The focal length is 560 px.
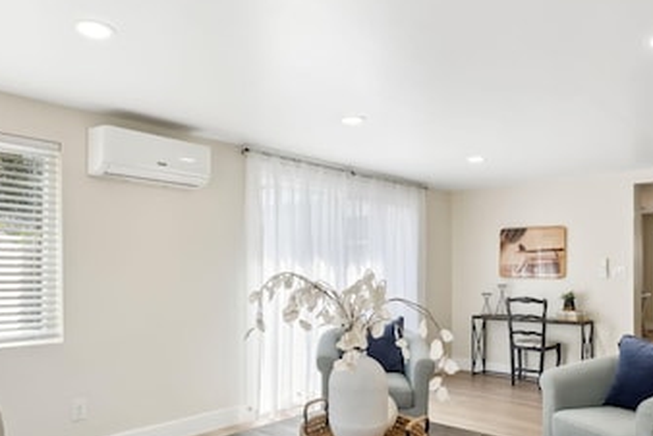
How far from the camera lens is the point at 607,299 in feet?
18.3

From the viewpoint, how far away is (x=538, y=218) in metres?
6.10

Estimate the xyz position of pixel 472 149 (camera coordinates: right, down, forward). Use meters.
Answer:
(1.14, -0.51, 4.55)

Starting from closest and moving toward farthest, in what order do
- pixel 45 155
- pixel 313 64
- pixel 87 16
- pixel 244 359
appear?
1. pixel 87 16
2. pixel 313 64
3. pixel 45 155
4. pixel 244 359

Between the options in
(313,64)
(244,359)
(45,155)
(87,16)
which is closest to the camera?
(87,16)

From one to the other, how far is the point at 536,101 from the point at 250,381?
273 cm

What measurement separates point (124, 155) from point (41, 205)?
1.82ft

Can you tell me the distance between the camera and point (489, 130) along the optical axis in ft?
13.0

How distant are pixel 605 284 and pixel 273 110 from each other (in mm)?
3956

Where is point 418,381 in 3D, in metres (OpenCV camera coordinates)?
(0.61, 1.09, 3.63)

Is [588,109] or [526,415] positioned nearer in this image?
[588,109]

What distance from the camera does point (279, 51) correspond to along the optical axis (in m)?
2.61

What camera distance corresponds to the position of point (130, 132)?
3.40m

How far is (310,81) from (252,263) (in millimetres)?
1683

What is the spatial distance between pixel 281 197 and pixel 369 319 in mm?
2554

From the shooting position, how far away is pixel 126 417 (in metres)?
3.44

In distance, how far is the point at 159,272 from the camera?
371 centimetres

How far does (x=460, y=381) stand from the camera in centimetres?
582

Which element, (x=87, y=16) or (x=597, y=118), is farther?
(x=597, y=118)

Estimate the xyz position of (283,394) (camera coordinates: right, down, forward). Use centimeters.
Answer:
(-35, 143, 437)

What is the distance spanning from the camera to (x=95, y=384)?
3315 mm

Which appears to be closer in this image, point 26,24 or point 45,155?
point 26,24

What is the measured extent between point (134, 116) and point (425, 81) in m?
1.81
